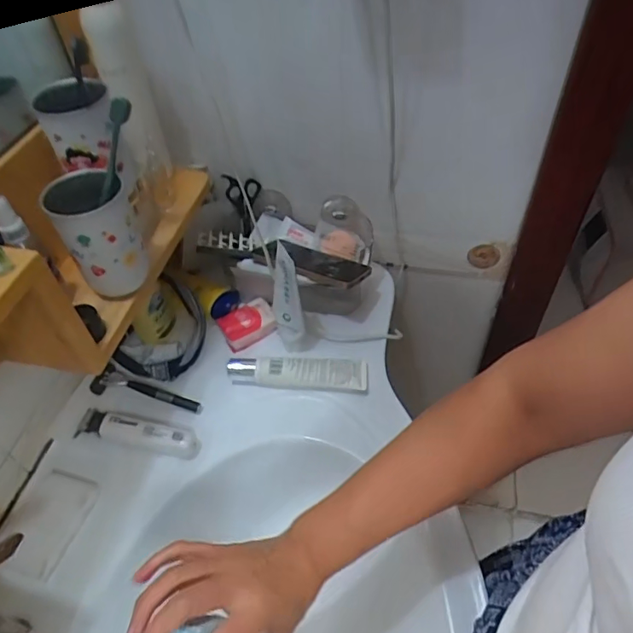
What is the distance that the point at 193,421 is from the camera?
2.163 ft

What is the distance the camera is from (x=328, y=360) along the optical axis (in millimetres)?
672

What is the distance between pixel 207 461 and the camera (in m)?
0.653

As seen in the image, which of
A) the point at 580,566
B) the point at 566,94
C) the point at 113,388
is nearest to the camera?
the point at 580,566

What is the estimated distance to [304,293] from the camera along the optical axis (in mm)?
736

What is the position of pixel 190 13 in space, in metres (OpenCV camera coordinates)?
(-0.158, -0.381, 0.647)

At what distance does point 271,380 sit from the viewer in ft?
2.235

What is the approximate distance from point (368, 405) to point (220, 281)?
0.318 meters

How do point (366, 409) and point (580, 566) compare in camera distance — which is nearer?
point (580, 566)

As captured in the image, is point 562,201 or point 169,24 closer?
point 169,24

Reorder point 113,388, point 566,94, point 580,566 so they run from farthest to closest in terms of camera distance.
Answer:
point 113,388 > point 566,94 > point 580,566

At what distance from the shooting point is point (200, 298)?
2.481 ft

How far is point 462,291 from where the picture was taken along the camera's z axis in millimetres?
830

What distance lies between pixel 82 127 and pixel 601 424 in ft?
1.733

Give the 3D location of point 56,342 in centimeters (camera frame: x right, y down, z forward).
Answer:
(-23.9, 2.4, 47.3)

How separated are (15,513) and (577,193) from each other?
779mm

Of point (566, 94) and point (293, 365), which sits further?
point (293, 365)

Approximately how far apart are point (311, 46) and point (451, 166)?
39.8cm

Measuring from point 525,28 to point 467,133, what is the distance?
226 mm

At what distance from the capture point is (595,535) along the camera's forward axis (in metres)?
0.257

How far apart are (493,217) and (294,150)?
1.537 ft

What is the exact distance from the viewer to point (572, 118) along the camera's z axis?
582mm

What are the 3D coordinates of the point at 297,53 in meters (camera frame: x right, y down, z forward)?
(-0.023, -0.316, 0.617)
